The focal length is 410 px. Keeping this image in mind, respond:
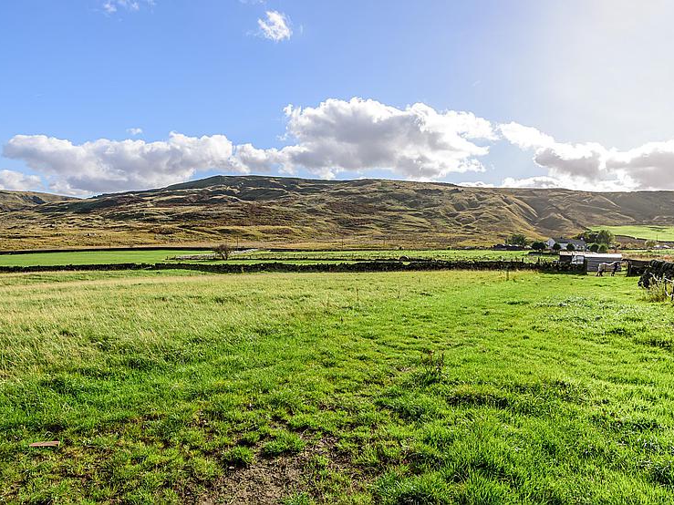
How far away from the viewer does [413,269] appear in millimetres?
49852

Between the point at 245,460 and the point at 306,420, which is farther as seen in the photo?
the point at 306,420

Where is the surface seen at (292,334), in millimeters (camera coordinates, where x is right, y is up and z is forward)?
(-1520, -2755, 13613)

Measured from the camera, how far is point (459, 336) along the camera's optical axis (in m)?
13.7

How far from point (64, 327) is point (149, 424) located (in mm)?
7940

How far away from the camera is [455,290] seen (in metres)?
28.0

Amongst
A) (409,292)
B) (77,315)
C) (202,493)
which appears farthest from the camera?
(409,292)

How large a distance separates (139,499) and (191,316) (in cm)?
1083

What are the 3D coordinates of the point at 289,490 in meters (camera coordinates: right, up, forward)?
(-0.65, -3.22, 5.53)

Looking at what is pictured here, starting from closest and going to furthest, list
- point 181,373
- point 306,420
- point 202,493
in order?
point 202,493 < point 306,420 < point 181,373

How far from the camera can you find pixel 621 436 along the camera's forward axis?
683cm

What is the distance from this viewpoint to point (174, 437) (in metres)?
6.69

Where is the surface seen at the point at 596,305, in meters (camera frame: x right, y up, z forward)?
(11.60, -2.42, 19.61)

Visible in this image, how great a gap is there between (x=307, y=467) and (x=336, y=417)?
62.0 inches

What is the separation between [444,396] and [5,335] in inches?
486

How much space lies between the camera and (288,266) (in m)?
51.5

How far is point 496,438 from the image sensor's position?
671 centimetres

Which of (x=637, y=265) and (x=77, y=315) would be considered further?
(x=637, y=265)

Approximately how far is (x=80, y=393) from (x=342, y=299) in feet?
48.0

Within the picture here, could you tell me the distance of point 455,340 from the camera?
517 inches

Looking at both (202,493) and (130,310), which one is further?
(130,310)

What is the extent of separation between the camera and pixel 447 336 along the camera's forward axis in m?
13.7

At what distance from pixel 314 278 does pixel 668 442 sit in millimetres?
32717
